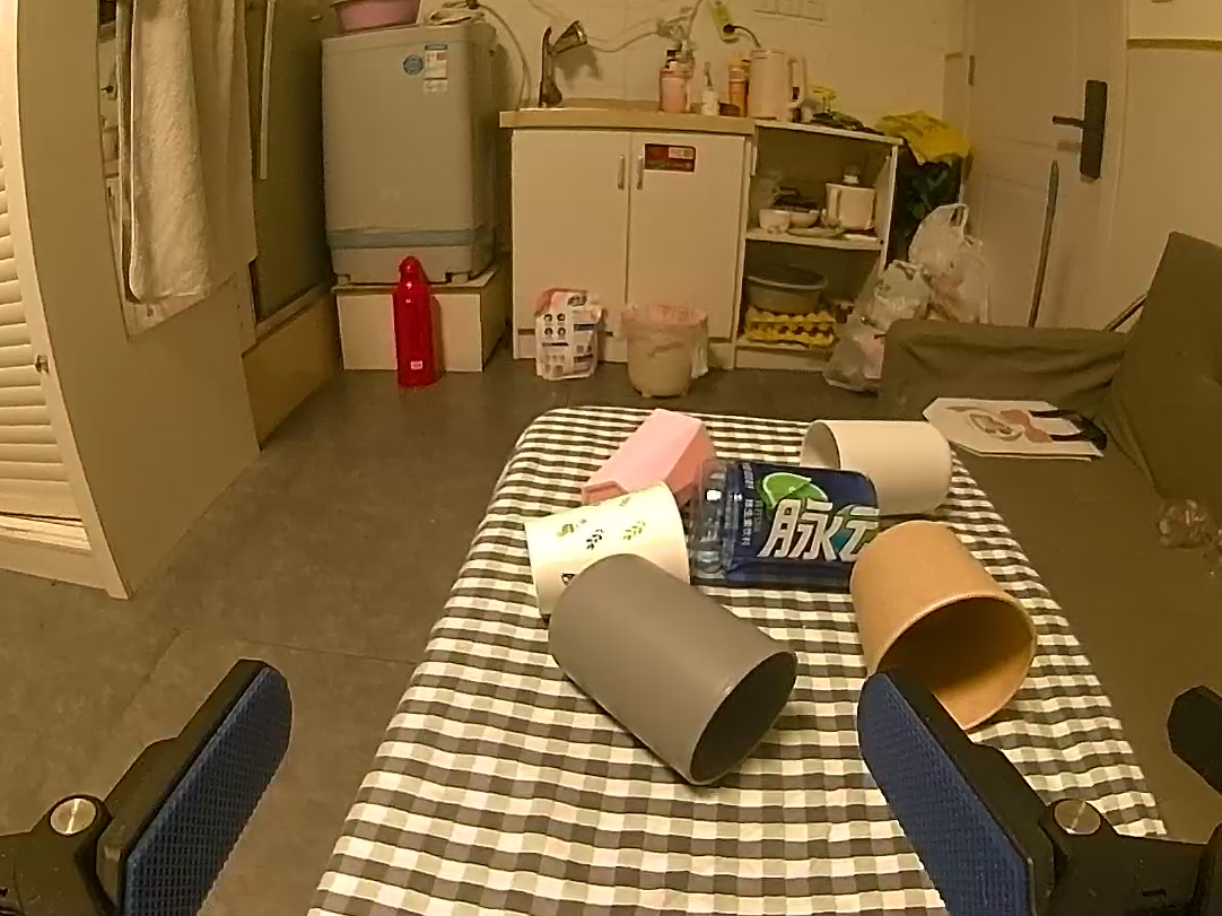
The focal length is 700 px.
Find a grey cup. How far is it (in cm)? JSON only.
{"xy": [695, 679], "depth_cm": 26.1}
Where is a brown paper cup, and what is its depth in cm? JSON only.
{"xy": [965, 644], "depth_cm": 32.5}
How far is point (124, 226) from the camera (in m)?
1.020
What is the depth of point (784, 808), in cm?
26.8
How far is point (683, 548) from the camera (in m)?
0.354
